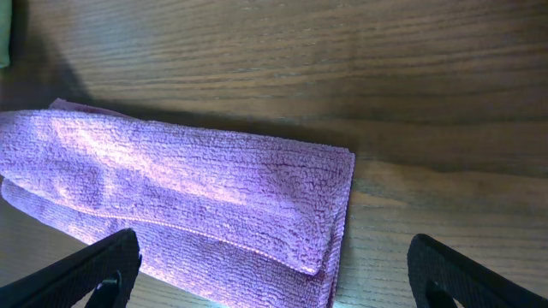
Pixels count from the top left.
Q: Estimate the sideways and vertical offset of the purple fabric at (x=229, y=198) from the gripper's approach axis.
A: 2.6 cm to the left, 2.5 cm down
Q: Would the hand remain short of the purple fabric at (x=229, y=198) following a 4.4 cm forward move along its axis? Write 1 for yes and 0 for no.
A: 1
